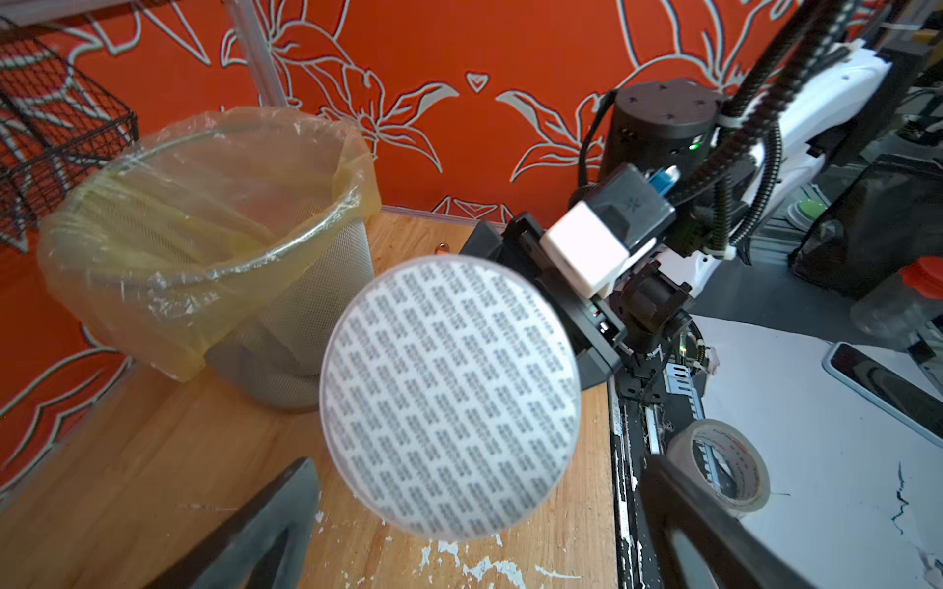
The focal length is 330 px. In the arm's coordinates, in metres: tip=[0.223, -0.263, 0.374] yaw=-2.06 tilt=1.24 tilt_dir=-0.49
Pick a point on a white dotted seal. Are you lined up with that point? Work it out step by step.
White dotted seal: at (448, 398)
Spot straight below the gripper: (477, 497)
Error right in the image: about -0.010 m
Error up in the image: about 0.024 m
Image right, in the arm's axes = (cos(yaw), sin(yaw)) = (cos(-2.06), sin(-2.06)) = (-0.470, -0.883)
Image up, in the arm's axes = (-sin(yaw), cos(yaw)) = (0.883, -0.470)
Move = error right * image right + error up * image up = -0.010 * (-0.470, -0.883) + 0.024 * (0.883, -0.470) = (0.026, -0.002) m
Target = tip + move = (0.223, -0.263) + (0.026, -0.002) = (0.249, -0.265) m
Distance to move = sqrt(0.026^2 + (-0.002)^2) = 0.026 m
Lined up (within 0.02 m)? 0.026 >= 0.02, so no
